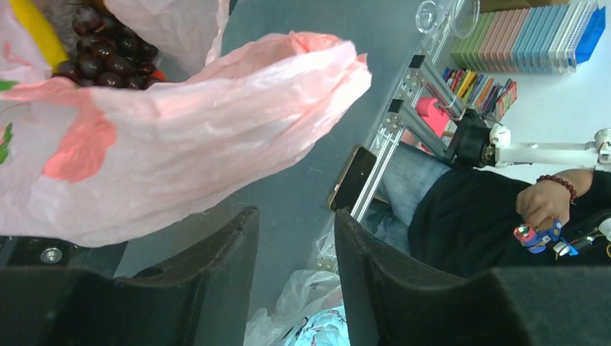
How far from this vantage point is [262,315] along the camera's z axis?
577mm

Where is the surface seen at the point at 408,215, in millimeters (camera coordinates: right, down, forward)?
(303, 109, 865)

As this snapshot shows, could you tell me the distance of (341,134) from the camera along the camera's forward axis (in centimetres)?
61.6

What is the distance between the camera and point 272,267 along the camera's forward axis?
23.78 inches

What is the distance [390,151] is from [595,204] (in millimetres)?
464

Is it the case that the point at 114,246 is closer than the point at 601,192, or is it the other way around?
the point at 114,246

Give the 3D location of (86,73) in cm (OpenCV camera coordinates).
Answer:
(-19.5, -9.4, 28.0)

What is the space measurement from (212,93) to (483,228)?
0.86m

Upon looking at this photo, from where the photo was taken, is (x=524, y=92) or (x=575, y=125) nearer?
(x=575, y=125)

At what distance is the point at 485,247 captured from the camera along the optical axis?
2.598 feet

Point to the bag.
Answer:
[179, 130]

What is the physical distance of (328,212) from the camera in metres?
0.66

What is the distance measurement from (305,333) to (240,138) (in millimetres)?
487

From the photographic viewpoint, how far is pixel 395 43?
634mm

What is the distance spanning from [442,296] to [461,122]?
36.60 inches

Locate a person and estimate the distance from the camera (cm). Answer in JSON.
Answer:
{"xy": [504, 216], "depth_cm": 78.1}

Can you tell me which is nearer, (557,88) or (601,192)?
(601,192)

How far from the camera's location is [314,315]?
540 mm

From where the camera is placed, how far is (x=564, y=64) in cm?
175.6
